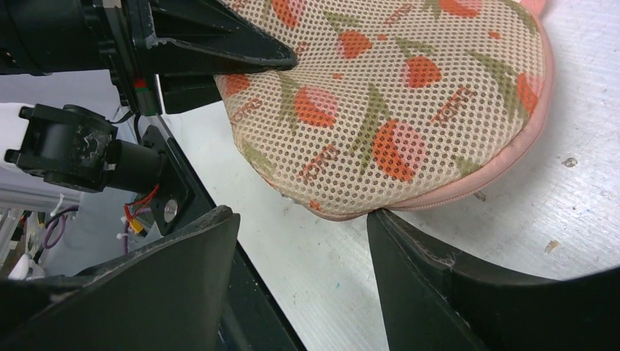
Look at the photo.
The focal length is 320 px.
Which way should the end effector shift to line up with the bag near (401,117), left or right?
(A) right
(B) left
-> A
How deep is the bag relative to the fingertips, in the gripper's pointing direction?
(A) 8.7 centimeters
(B) 14.8 centimeters
(C) 3.0 centimeters
(D) 5.1 centimeters
-> C
